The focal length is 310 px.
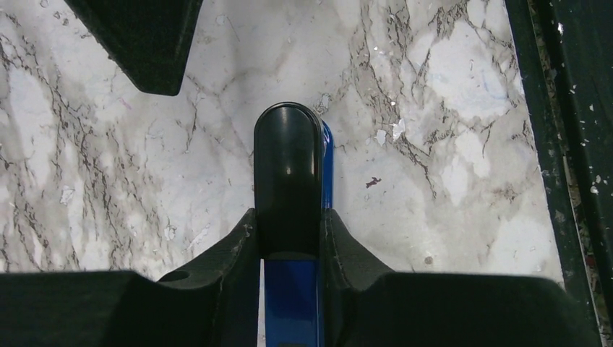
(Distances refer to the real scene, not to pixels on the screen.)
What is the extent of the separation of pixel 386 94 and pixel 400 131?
0.076 ft

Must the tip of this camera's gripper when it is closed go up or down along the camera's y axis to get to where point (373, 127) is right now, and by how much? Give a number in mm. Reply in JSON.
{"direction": "up", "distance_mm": 47}

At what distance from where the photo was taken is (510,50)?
176 millimetres

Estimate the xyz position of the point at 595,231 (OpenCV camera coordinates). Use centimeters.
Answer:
(15.9, 3.0, 17.2)

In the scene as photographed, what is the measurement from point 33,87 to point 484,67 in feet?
0.89

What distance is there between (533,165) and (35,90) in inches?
11.76

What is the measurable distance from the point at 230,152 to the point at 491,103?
15.1cm

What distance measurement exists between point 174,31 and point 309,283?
0.10 metres

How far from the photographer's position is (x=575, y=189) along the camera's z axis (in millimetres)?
176

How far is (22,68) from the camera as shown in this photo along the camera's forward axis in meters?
0.19

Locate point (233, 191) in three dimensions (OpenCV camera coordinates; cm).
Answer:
(-4.4, 0.8, 18.2)

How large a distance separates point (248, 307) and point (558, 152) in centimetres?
19.1

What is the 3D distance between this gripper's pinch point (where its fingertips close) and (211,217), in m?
0.06

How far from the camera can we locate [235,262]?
0.09m

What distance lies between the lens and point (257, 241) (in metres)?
0.10

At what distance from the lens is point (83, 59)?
191mm

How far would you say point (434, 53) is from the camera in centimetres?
17.9

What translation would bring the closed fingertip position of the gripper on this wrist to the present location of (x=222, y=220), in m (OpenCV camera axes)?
(-0.043, 0.006, 0.033)

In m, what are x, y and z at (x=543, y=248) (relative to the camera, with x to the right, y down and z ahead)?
(0.129, 0.039, 0.171)

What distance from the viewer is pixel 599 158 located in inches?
6.78

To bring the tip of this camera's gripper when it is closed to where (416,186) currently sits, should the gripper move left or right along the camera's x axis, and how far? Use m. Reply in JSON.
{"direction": "right", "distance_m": 0.067}

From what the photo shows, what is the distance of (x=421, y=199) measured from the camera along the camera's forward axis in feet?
0.58
